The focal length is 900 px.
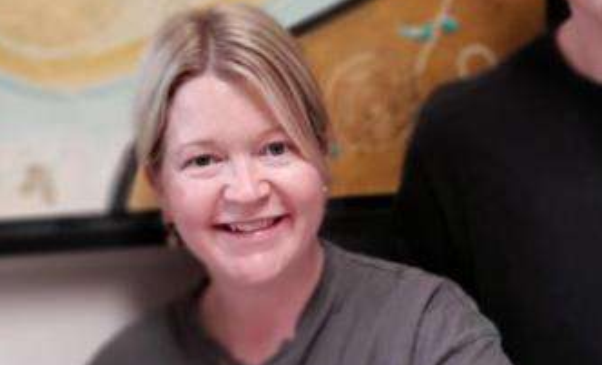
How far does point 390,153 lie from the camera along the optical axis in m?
1.21

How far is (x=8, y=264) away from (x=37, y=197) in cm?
10

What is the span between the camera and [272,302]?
3.58 ft

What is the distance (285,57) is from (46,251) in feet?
1.37

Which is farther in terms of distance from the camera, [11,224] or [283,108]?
[11,224]

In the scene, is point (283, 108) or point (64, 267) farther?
point (64, 267)

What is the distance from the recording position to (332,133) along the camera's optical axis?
1.18 m

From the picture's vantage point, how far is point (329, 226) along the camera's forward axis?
1.20 meters

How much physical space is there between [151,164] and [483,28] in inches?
18.1

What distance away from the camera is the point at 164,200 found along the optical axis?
1.05 meters

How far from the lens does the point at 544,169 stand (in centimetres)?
106

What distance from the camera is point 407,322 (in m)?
1.03

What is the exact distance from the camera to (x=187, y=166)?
39.6 inches

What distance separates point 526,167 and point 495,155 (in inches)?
1.7

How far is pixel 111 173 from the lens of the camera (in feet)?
3.83

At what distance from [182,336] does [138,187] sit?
20 centimetres

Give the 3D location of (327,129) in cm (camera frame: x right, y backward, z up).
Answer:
(3, -105, 6)

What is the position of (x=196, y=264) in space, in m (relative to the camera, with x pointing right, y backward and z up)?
(-0.14, -1.22, -0.11)

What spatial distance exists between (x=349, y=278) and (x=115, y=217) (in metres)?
0.32

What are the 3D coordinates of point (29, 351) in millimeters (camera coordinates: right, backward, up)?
(-348, -1195, -215)
